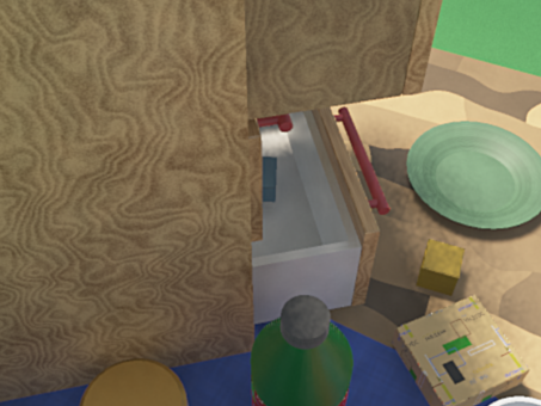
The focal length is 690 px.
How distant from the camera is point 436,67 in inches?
33.25

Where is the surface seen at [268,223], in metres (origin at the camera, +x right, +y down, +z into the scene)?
(-0.002, 0.020, 0.676)

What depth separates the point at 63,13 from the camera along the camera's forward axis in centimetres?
30.6

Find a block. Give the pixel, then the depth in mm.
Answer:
[441, 268], 625 mm

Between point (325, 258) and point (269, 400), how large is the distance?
14.0cm

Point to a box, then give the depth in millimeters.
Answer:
(459, 357), 577 millimeters

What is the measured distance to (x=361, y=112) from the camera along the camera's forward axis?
0.80 m

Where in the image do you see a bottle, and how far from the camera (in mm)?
(301, 380), 434 mm

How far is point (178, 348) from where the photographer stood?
57.5 cm

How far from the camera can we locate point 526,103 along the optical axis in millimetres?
806

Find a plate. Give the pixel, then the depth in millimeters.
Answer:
[479, 174], 733 millimeters

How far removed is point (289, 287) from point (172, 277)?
0.12 meters

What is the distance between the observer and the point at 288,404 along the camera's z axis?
1.450 feet

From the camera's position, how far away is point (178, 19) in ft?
1.06

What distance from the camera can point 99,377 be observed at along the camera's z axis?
21.91 inches

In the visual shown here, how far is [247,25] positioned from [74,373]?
0.35 metres

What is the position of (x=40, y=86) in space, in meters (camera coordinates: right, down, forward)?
(-0.113, -0.057, 0.335)
